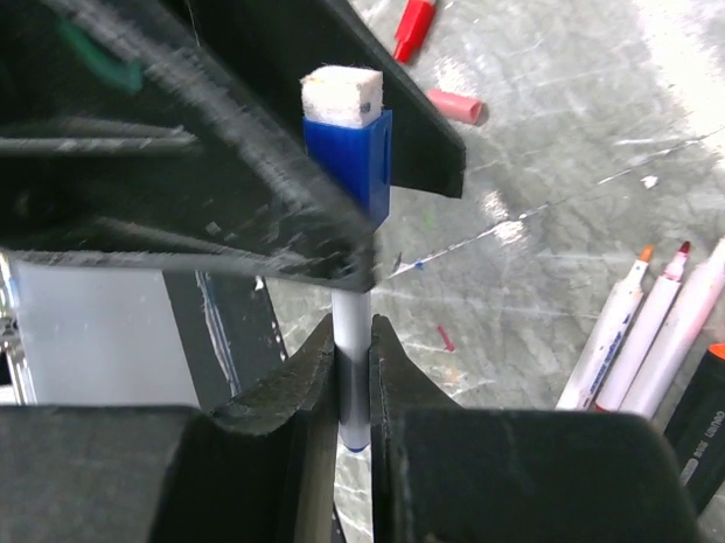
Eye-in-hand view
How far is the slim white marker barrel at <351, 382> from where the picture was taken? Tell me briefly.
That's 108 mm.
Of the two, point <569, 399> and point <284, 49>, which is closest to the camera? Tell me briefly.
It looks like point <284, 49> is nearer.
quick q: point <443, 325> under 380 mm from the cam? Answer yes or no.
yes
How far is point <628, 452> from me, looking through this camera? Tell me briefly.
The camera is 32 mm from point <628, 452>.
Tell me which of point <97, 283> and point <88, 162> sits nearer to the lens. Tell me briefly.
Pretty sure it's point <88, 162>.
